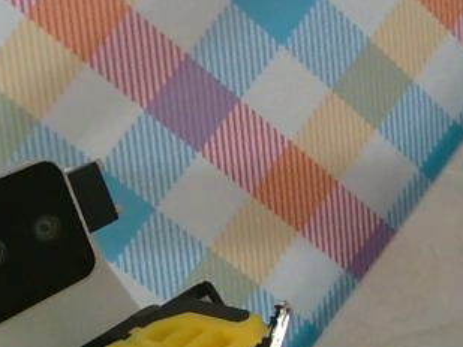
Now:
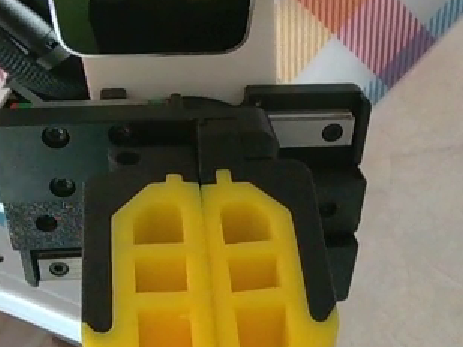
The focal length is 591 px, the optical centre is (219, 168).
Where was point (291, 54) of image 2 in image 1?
[259, 253]
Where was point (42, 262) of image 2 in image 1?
moved
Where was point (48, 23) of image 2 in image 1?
hidden
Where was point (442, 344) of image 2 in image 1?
out of view
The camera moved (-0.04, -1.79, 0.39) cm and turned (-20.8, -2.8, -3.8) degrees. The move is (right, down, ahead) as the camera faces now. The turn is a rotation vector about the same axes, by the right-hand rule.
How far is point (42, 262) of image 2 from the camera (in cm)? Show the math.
In image 1: it moved, so can't triangulate
Depth by eye ~ 17.4 cm
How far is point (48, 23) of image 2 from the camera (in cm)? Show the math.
In image 1: hidden, so can't triangulate
Depth by eye ~ 20.3 cm
